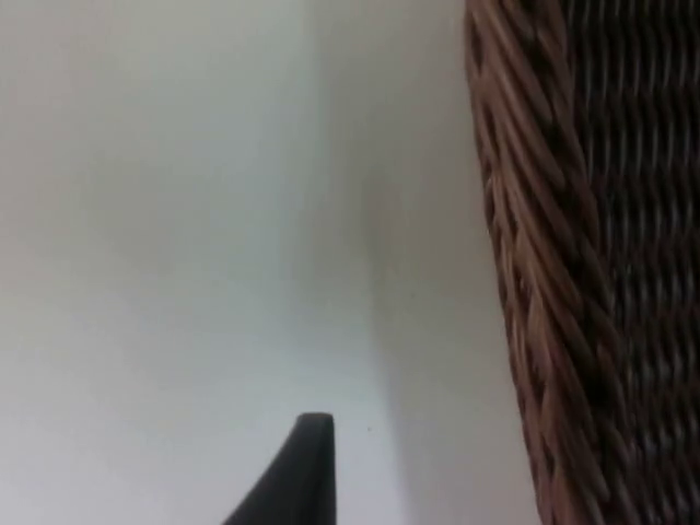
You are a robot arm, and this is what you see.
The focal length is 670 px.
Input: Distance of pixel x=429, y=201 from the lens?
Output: Around 0.204 metres.
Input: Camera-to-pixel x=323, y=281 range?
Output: Around 0.197 metres.
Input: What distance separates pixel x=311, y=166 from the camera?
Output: Around 0.194 metres.
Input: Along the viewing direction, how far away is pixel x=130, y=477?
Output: Around 0.185 metres.
